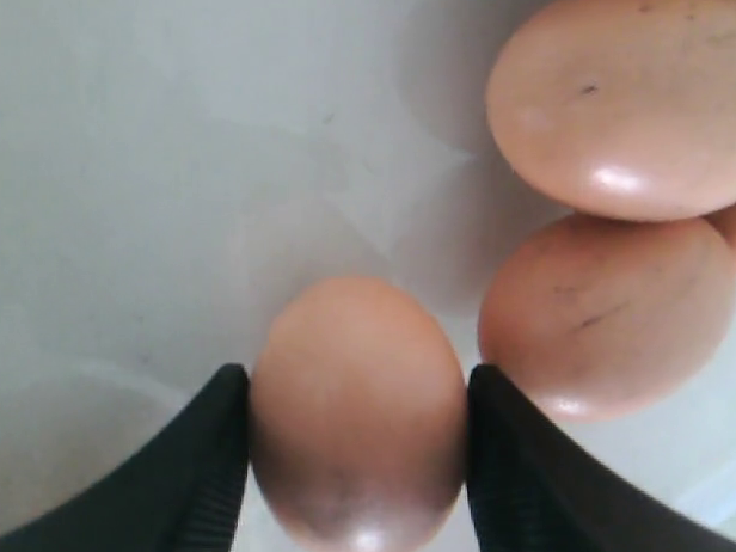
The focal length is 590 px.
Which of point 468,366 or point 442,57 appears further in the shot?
point 468,366

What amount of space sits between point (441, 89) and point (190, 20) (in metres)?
0.051

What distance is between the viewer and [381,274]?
134mm

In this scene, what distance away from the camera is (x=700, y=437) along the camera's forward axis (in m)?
0.222

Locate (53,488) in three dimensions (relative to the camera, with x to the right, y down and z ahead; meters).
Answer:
(-0.063, 0.042, 0.120)

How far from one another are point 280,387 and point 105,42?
0.062 meters

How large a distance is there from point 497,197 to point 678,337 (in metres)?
0.049

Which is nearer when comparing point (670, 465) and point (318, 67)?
point (318, 67)

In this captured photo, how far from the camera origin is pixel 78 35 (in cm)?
9.0

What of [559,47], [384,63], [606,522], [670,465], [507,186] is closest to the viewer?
[606,522]

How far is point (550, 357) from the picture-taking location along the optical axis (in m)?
0.106

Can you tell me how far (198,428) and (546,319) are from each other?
6.1 cm

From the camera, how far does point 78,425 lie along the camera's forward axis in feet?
0.384

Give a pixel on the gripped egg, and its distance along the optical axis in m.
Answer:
(359,443), 0.095 m

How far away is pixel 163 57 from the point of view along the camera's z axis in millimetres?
96

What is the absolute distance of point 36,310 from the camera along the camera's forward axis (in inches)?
4.13

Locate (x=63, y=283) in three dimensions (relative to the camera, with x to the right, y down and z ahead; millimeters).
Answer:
(-54, 1, 105)

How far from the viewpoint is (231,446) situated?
10.2cm
